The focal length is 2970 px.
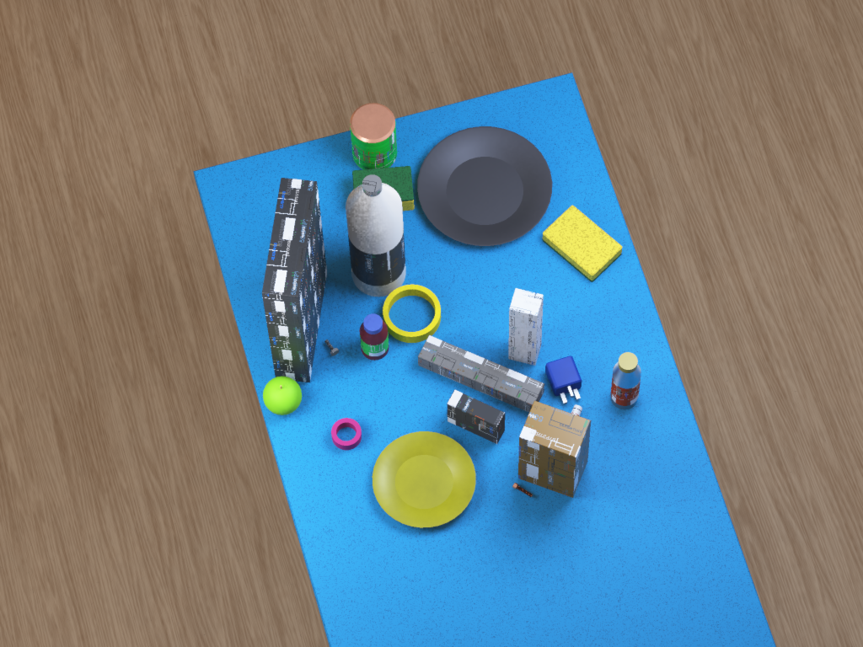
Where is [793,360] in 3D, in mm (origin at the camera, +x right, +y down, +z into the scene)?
(670, 69, 5504)

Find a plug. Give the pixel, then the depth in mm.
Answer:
[564, 377], 4701 mm

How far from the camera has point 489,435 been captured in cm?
467.7

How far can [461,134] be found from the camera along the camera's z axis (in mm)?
4905

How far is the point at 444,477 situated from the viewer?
4.67m

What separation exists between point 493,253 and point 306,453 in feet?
1.51

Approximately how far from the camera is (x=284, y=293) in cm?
445.5

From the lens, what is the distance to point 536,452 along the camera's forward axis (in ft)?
14.91

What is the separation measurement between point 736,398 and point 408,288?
3.066 feet

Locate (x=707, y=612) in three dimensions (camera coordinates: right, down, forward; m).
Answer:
(0.424, 0.444, 4.568)

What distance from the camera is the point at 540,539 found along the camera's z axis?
15.167 feet

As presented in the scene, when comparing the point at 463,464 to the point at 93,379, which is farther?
the point at 93,379

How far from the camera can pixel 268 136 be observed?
5.72 meters

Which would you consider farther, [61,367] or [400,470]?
[61,367]

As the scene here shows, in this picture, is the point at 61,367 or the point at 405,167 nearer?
the point at 405,167

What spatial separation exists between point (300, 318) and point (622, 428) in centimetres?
56.0

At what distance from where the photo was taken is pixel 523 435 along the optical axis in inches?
177.78

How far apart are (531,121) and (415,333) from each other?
44.1 centimetres

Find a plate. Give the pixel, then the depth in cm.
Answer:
(424, 479), 466.4 cm
